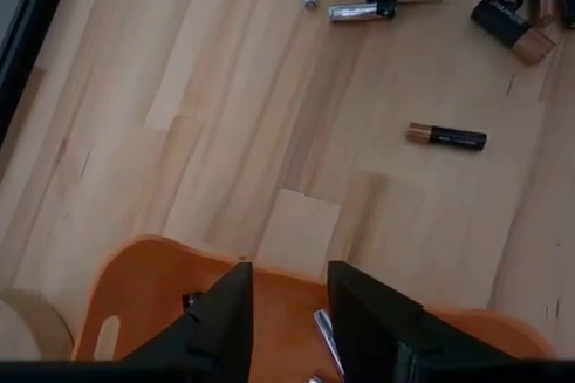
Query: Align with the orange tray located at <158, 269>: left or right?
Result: left
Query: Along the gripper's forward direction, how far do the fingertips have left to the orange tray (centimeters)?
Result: 9.3
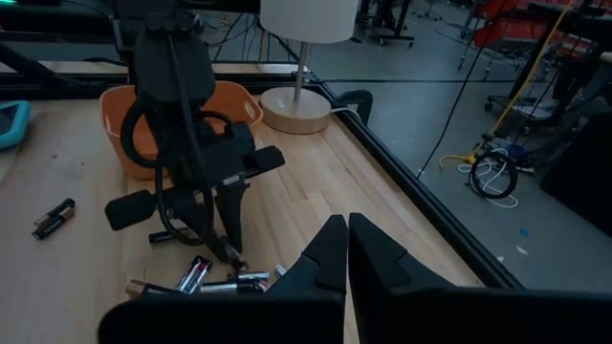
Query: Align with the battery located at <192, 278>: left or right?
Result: left
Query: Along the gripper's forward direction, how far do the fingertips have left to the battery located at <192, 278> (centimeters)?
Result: 15.9
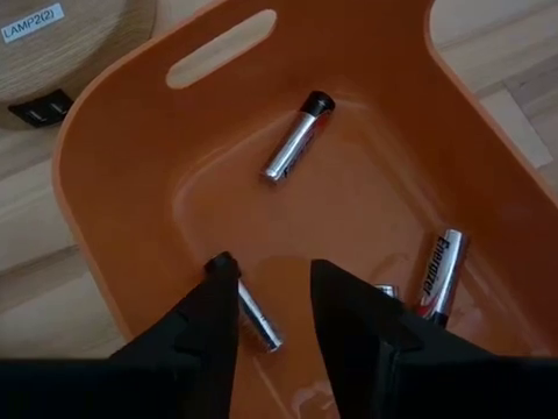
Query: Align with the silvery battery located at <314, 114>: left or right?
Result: right
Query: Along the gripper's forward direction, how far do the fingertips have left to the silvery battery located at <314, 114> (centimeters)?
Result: 8.7
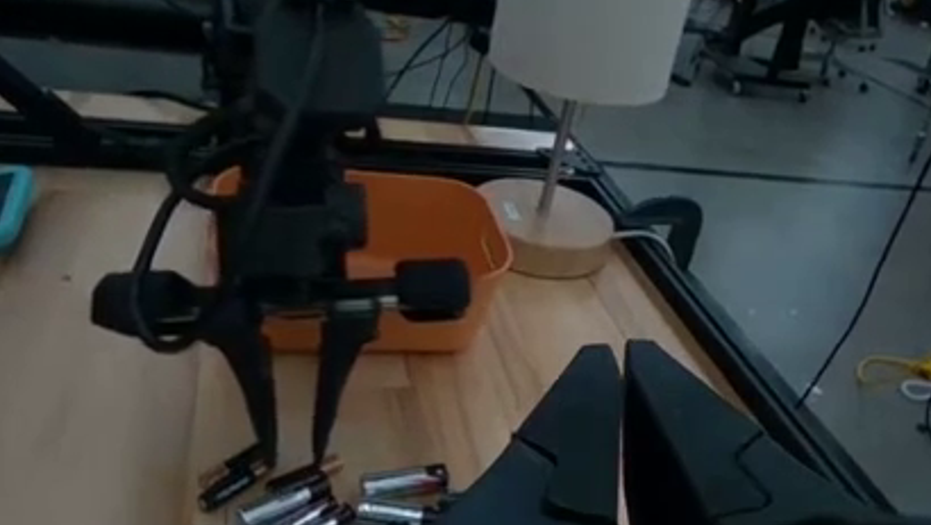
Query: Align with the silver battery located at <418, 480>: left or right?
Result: left
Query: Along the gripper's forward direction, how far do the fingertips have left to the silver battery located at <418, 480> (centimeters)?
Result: 25.3
